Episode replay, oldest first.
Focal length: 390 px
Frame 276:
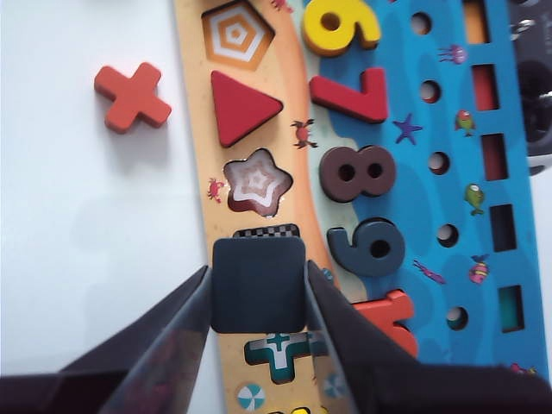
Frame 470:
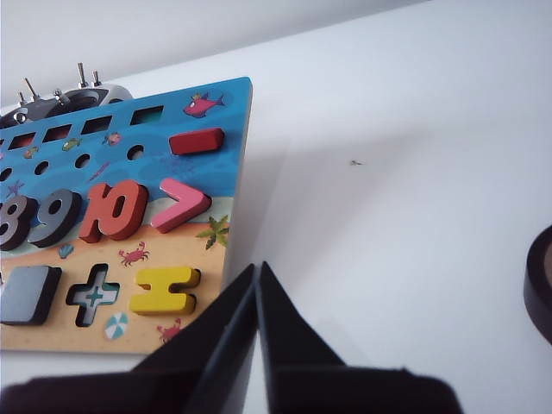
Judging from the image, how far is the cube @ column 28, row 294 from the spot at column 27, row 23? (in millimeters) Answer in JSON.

{"estimate_mm": 510}

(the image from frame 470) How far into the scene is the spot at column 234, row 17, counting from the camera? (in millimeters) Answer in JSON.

{"estimate_mm": 532}

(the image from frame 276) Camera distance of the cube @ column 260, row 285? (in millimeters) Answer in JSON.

{"estimate_mm": 110}

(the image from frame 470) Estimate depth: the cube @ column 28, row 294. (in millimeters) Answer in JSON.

{"estimate_mm": 234}

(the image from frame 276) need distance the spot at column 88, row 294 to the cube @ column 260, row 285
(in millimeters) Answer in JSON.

{"estimate_mm": 117}

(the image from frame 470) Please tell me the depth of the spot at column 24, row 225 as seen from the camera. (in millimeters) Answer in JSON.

{"estimate_mm": 271}

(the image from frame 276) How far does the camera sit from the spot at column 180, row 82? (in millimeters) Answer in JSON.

{"estimate_mm": 198}

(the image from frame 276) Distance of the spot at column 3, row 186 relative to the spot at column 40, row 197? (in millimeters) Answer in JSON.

{"estimate_mm": 15}

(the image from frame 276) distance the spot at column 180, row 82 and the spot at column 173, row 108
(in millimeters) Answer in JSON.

{"estimate_mm": 14}

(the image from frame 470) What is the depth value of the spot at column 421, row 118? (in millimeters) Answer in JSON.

{"estimate_mm": 306}

